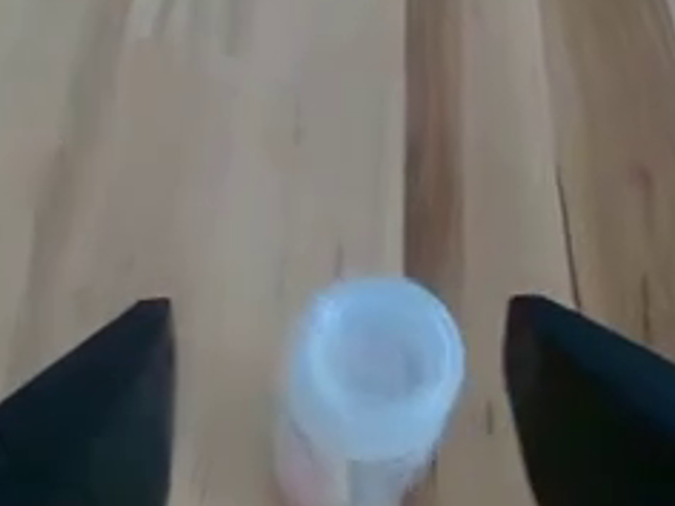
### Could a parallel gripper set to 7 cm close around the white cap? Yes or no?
Yes

